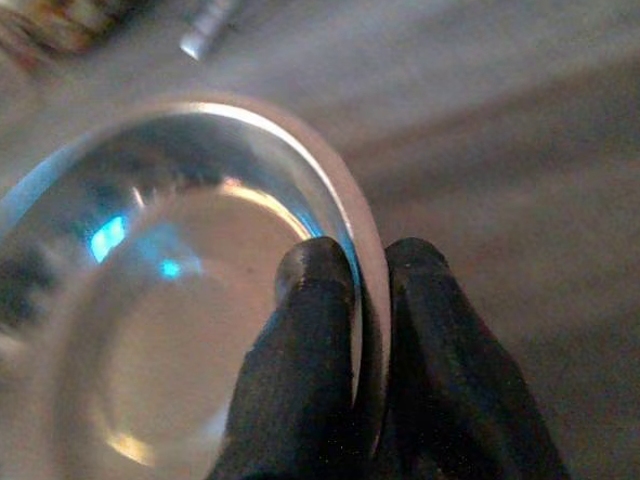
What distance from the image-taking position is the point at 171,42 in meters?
0.327

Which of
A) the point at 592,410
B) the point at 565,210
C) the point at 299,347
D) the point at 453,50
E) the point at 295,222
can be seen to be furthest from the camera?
the point at 453,50

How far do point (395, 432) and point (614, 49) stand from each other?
0.465 feet

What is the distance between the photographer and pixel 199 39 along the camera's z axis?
28.3cm

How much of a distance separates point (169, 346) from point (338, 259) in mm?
88

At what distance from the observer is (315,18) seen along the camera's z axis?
248 millimetres

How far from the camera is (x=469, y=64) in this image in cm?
16.5

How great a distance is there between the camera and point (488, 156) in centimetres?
13.4

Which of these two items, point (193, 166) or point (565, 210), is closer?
point (565, 210)

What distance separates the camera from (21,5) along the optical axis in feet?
1.185

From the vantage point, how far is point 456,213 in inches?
4.97

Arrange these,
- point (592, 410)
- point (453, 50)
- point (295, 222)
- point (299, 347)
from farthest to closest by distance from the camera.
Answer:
point (453, 50) → point (295, 222) → point (592, 410) → point (299, 347)

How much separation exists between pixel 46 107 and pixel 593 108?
1.291 ft

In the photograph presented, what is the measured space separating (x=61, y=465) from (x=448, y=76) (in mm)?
186

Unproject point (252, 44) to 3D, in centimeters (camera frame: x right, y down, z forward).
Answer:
(-4.0, -11.8, 26.3)

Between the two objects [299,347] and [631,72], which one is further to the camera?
[631,72]

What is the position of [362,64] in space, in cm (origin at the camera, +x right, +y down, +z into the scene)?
(1.9, -8.0, 19.8)

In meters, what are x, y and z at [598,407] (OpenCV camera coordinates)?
(0.054, 0.033, 0.085)

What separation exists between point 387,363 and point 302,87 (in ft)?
0.542

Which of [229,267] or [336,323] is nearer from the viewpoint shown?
[336,323]

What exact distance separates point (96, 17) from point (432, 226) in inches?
15.91

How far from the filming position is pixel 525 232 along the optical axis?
0.114m

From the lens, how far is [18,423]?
5.66 inches
